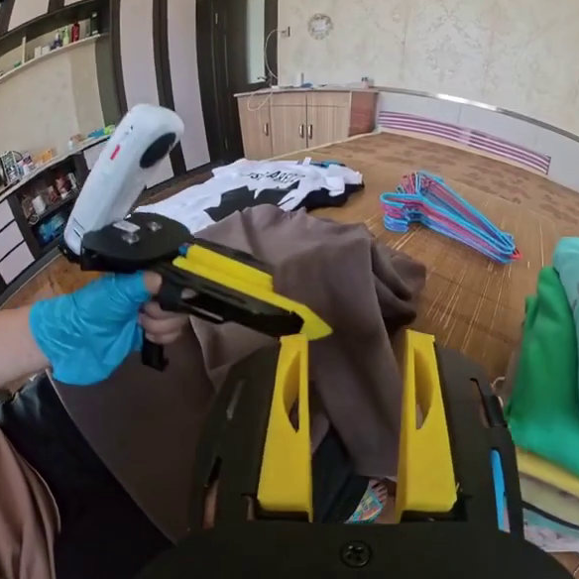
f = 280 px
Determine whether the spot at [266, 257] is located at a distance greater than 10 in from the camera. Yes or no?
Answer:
yes
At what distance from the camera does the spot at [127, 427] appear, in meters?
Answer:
Its depth is about 0.293 m.
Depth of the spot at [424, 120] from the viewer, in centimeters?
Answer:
The camera is 178.9 cm from the spot at [424, 120].
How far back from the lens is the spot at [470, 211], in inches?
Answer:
Roughly 24.6 in from the viewpoint.
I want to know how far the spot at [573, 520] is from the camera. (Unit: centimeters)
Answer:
Maybe 10.4 cm.
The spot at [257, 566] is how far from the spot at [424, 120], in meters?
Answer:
The distance is about 2.440 m.
